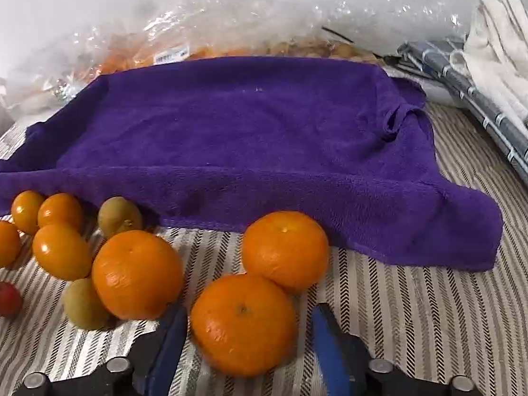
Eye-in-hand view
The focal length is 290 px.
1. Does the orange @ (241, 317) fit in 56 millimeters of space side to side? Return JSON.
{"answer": true}
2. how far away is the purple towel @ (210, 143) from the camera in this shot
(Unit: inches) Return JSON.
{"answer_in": 8.6}
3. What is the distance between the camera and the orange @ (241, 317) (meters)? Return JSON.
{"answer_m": 0.102}
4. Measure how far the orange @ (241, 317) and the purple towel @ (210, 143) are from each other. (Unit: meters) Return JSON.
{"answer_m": 0.155}
